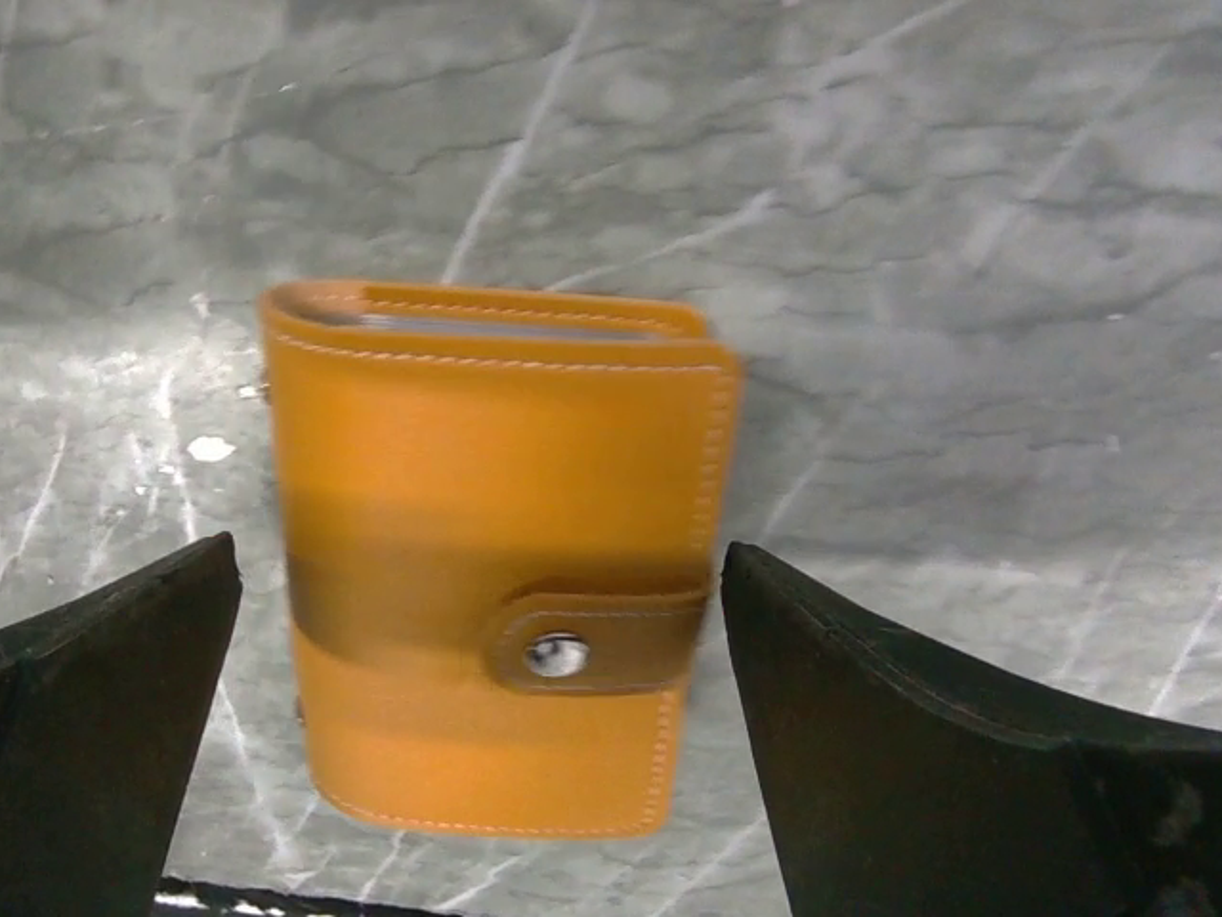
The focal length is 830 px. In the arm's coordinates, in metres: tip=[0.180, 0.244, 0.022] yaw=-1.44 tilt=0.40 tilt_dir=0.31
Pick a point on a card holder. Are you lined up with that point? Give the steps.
Card holder: pixel (506, 421)
Where the gripper would land: (475, 558)
Error right in the image ≈ 0.006 m
Error up in the image ≈ 0.033 m
Image right, in the arm's axes = (cos(yaw), sin(yaw)) = (cos(-1.44), sin(-1.44)) = (0.130, -0.991)
Image up, in the arm's axes = (-sin(yaw), cos(yaw)) = (0.991, 0.130)
Move = error right * image right + error up * image up = 0.006 * (0.130, -0.991) + 0.033 * (0.991, 0.130) = (0.033, -0.002) m
Goal = tip + move = (0.180, 0.244) + (0.033, -0.002) = (0.213, 0.242) m
Length of the move = sqrt(0.033^2 + (-0.002)^2) = 0.033 m
Lined up (within 0.02 m)? 0.033 >= 0.02, so no
